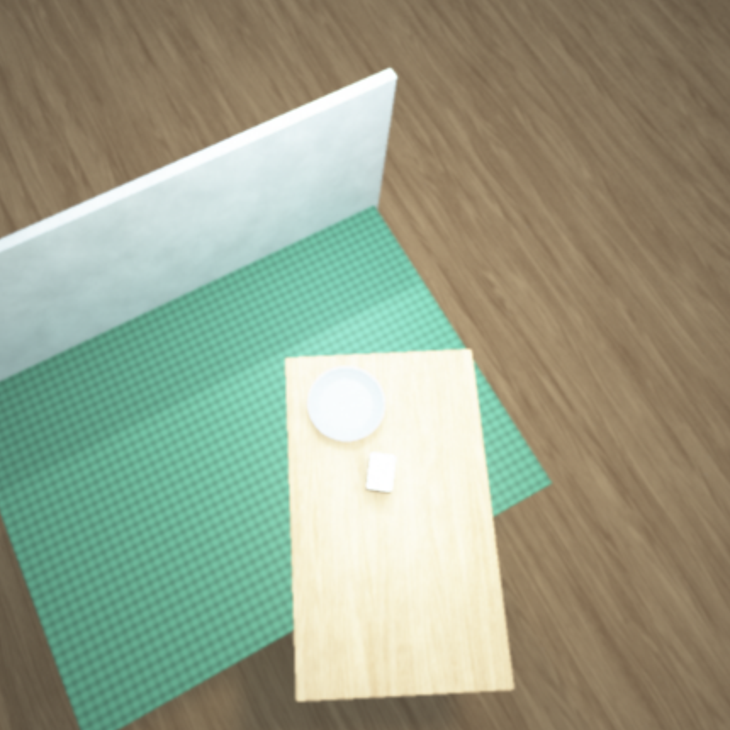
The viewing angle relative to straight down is 19°.
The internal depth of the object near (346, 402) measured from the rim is 15 mm.
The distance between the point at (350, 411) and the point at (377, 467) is 137 mm.
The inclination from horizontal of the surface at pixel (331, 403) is 0°.
